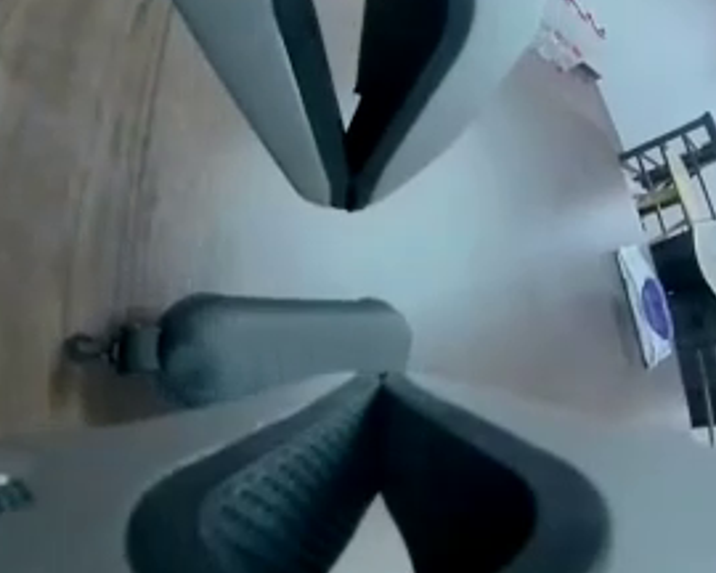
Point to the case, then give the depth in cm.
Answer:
(263, 348), 22.2 cm

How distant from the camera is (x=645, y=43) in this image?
108.71 inches

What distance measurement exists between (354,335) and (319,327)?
1.11 inches

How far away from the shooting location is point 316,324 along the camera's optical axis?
0.247 m

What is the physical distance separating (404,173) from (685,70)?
5.083 m

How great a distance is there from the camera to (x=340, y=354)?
25.7 cm

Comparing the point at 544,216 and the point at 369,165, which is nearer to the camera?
the point at 369,165

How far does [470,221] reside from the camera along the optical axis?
1.517 ft

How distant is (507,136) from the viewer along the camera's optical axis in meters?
0.555

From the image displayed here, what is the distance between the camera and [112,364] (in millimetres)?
226

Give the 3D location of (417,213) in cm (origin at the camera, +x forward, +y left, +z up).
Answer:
(41.0, -6.2, 7.4)

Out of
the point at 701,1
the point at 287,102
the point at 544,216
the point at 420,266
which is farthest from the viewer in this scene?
the point at 701,1

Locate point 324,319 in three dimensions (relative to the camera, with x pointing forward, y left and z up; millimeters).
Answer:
(252, 20, -21)

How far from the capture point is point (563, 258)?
1.915ft

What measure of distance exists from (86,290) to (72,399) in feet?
0.206

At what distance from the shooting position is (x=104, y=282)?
229 mm

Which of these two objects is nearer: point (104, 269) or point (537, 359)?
point (104, 269)

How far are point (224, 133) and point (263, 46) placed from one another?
0.698ft
